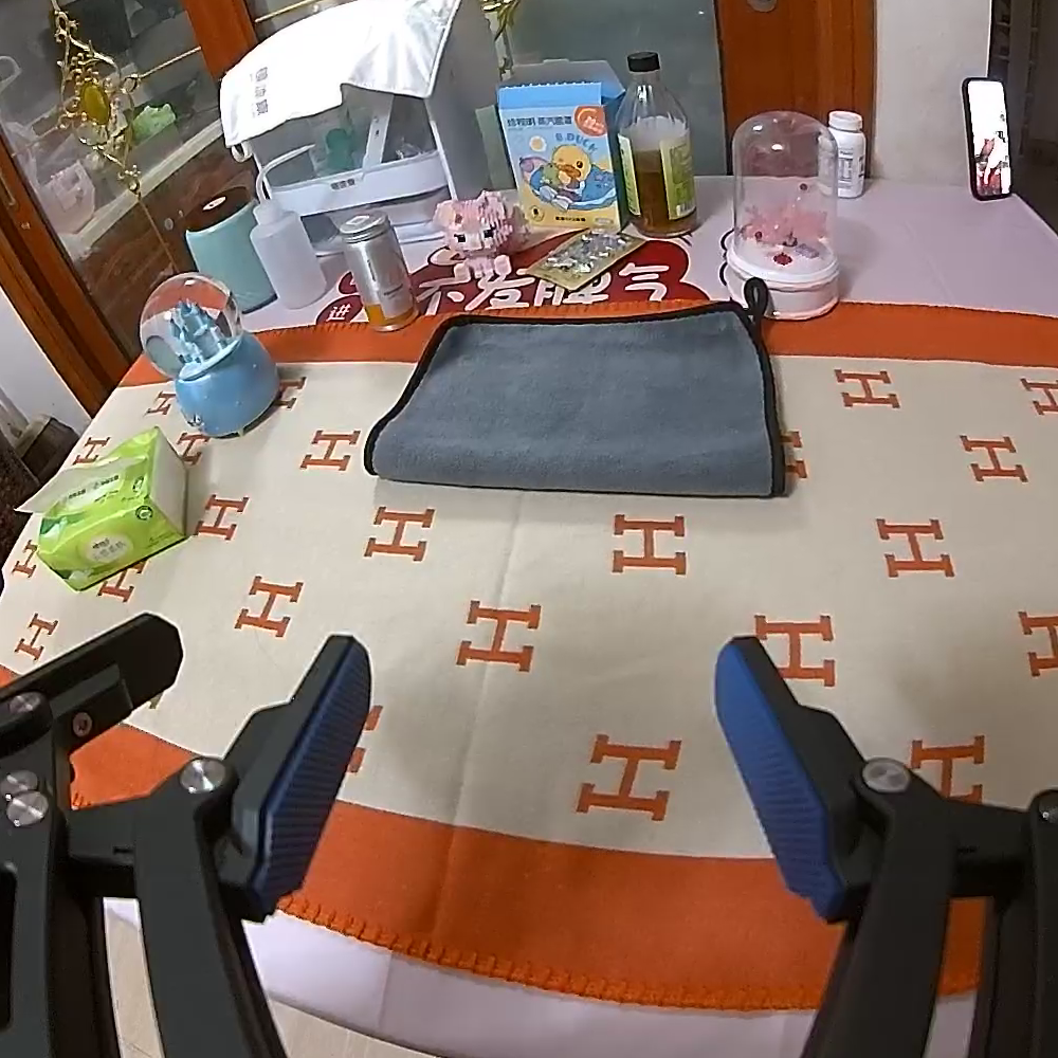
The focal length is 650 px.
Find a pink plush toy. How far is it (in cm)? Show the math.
Location: (477, 227)
Opposite edges: (449, 247), (515, 224)
Apparent size = sqrt((515 - 449)**2 + (247 - 224)**2) = 70 px
True size ~ 7.2 cm
Depth = focal length * true size / apparent size = 650 * 7.2 / 70 = 66.9 cm
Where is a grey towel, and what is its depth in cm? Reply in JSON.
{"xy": [666, 400], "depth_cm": 46.5}
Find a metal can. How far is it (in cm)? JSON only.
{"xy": [371, 247], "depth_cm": 55.6}
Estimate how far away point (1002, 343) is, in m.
0.461
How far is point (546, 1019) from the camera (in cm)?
23.0
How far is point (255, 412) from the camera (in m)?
0.554
